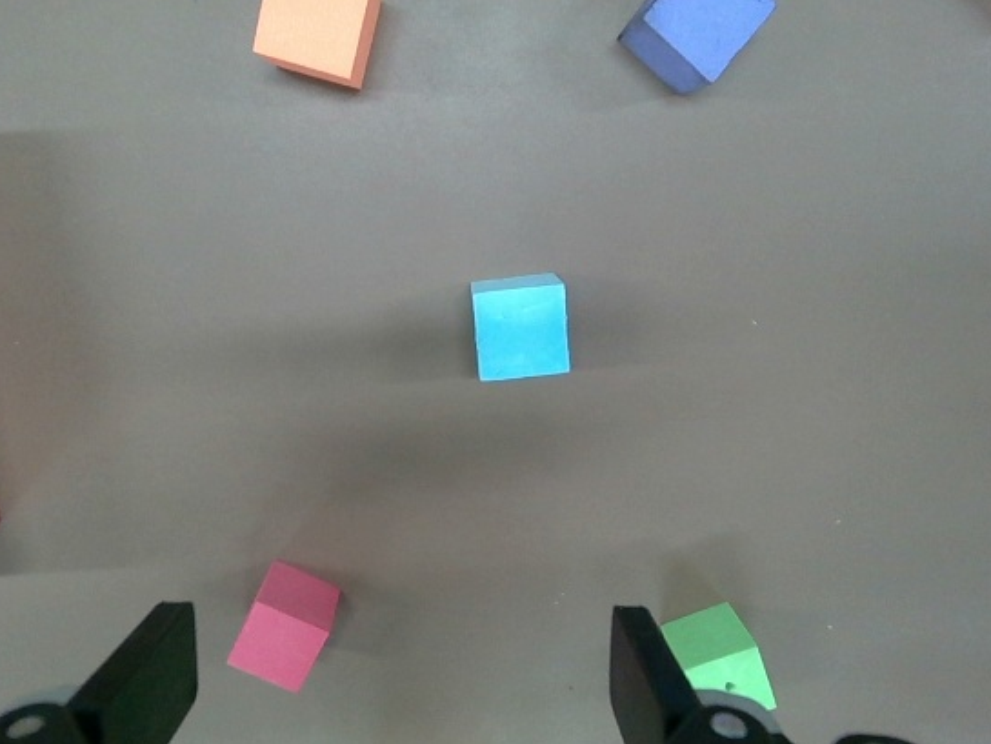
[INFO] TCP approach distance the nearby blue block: 30 centimetres
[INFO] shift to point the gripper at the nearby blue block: 6 centimetres to the right / 5 centimetres up
